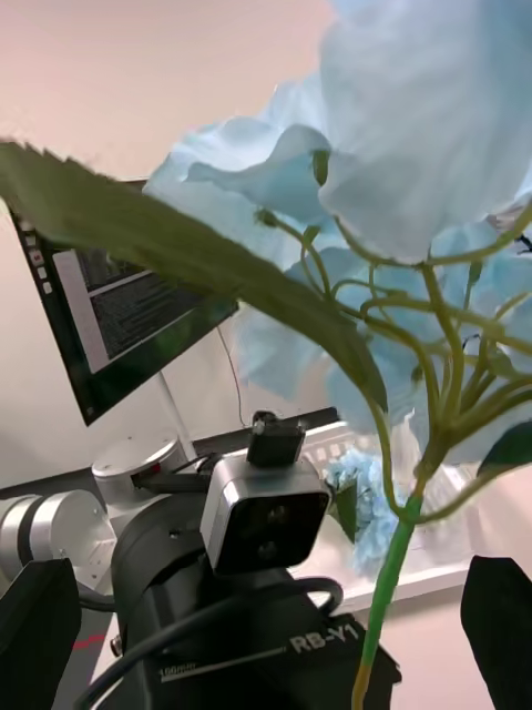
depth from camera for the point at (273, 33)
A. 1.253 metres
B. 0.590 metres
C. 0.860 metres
A

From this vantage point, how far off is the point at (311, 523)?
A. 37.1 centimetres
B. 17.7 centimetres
B

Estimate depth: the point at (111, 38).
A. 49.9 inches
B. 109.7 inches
A

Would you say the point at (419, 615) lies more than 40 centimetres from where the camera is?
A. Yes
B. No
A

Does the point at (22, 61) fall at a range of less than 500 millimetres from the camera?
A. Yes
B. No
B

